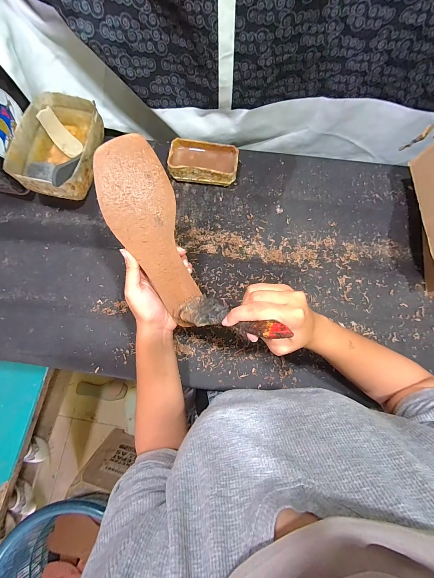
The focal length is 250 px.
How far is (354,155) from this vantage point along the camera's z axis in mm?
767

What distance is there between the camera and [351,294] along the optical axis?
46.0cm

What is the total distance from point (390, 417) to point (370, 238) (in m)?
0.368

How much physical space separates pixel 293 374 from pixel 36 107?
2.184 ft

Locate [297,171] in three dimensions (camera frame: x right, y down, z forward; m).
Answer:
(0.162, -0.235, 0.510)

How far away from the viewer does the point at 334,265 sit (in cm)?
48.5

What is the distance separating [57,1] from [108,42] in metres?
0.086

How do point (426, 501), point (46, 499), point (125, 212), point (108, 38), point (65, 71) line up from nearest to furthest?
point (426, 501)
point (125, 212)
point (108, 38)
point (65, 71)
point (46, 499)

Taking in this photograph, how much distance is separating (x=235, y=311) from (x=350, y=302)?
29.6cm

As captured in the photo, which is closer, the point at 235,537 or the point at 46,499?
the point at 235,537

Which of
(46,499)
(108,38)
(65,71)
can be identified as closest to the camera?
(108,38)

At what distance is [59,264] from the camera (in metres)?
0.469

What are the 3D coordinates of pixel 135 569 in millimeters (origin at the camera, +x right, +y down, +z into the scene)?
(-58, 199, 181)

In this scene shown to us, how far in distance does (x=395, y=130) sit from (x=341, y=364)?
68.3 cm

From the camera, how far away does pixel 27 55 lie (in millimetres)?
557

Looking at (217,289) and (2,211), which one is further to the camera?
(2,211)

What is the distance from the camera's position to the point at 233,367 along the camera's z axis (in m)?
0.432

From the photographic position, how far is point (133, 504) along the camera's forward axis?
9.65 inches

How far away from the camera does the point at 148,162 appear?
0.984 ft

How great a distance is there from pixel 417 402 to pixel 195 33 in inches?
26.13

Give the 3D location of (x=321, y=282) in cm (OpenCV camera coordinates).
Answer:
(19.1, -1.2, 46.5)

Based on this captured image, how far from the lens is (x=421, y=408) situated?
28.6cm

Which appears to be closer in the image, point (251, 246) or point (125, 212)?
point (125, 212)
